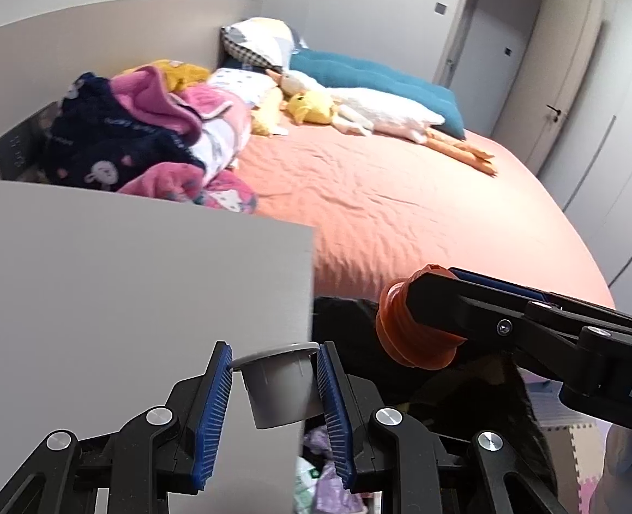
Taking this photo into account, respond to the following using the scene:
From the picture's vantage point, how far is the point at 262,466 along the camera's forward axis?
183 millimetres

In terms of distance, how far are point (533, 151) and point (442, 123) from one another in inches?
48.70

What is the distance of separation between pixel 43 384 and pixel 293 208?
2.420ft

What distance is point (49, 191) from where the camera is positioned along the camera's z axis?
313 millimetres

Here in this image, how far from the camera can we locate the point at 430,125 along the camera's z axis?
161.1 cm

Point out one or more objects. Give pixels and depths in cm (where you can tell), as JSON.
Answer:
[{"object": "small grey cup", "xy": [278, 387], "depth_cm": 10.3}, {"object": "bed", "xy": [411, 204], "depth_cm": 105.3}, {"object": "open black trash bag", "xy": [482, 411], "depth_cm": 44.4}, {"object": "grey worktop", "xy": [84, 286], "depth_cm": 24.1}, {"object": "cap", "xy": [411, 335], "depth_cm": 12.9}, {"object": "closed door", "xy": [555, 67]}]

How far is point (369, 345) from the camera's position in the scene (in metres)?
0.454

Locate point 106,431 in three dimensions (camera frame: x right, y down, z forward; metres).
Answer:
(-0.135, 0.114, 0.167)

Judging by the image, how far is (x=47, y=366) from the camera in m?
0.180

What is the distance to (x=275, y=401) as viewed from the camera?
102 mm

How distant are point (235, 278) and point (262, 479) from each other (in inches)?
6.76

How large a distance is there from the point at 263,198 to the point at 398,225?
0.389 m

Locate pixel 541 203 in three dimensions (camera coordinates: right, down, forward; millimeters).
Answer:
(1162, -289, 1425)

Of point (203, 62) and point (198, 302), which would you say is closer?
point (198, 302)

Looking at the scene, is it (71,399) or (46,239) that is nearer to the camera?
(71,399)

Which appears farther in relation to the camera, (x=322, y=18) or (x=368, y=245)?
(x=322, y=18)

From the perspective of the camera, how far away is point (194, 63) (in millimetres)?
1144

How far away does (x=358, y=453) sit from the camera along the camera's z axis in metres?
0.068
